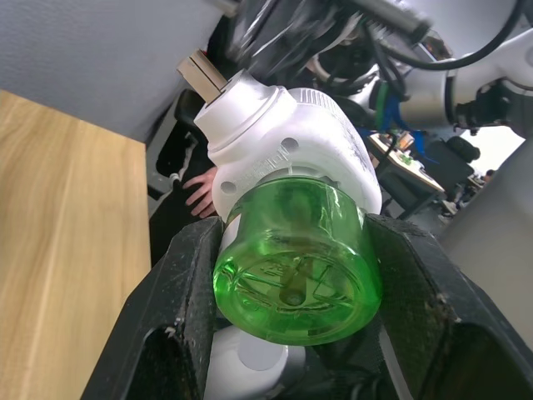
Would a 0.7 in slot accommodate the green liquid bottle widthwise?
No
